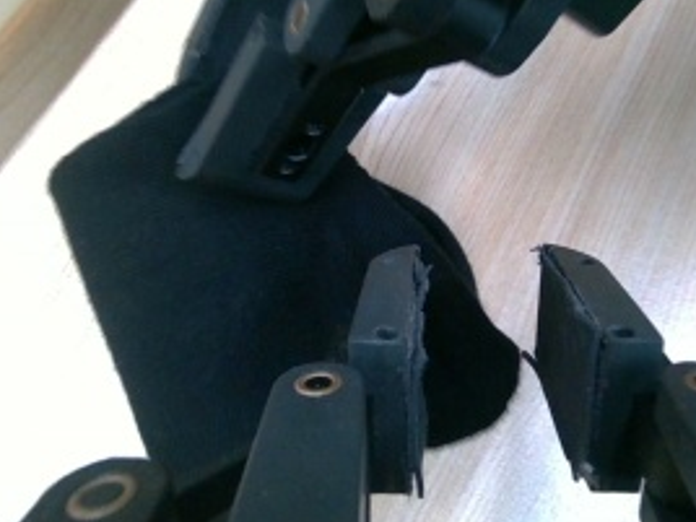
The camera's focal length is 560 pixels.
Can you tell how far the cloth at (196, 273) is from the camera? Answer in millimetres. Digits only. 111
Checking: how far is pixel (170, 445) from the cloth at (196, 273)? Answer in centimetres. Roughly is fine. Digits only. 3
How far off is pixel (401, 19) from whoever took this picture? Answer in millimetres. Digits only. 70
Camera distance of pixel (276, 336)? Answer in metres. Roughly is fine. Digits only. 0.11
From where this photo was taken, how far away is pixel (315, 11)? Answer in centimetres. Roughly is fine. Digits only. 8
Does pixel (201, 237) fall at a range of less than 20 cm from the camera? yep
